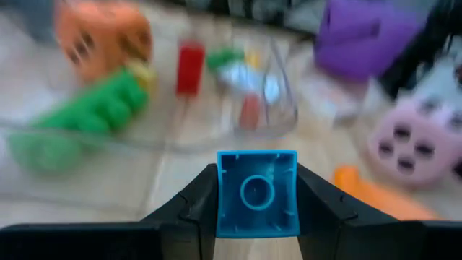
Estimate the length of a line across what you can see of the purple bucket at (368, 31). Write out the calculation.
Physical size ≈ 15.1 cm
Opposite edges: (320, 25), (400, 52)
Apparent size = √((400 - 320)² + (52 - 25)²) = 84 px
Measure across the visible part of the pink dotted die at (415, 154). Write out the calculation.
Physical size ≈ 9.9 cm
Opposite edges: (415, 98), (415, 185)
Apparent size = 185 - 98 = 87 px
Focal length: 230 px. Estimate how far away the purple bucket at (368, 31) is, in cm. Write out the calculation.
Depth = focal length × physical size / apparent size = 230 × 15.1 / 84 = 41.3 cm
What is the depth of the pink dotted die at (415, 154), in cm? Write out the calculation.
Depth = focal length × physical size / apparent size = 230 × 9.9 / 87 = 26.2 cm
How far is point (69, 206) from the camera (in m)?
0.172
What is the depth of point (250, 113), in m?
0.279
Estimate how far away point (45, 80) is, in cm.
27.2
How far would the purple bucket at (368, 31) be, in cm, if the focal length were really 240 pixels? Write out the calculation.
Depth = focal length × physical size / apparent size = 240 × 15.1 / 84 = 43.1 cm
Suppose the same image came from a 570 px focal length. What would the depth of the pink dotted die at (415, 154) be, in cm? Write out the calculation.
Depth = focal length × physical size / apparent size = 570 × 9.9 / 87 = 64.9 cm
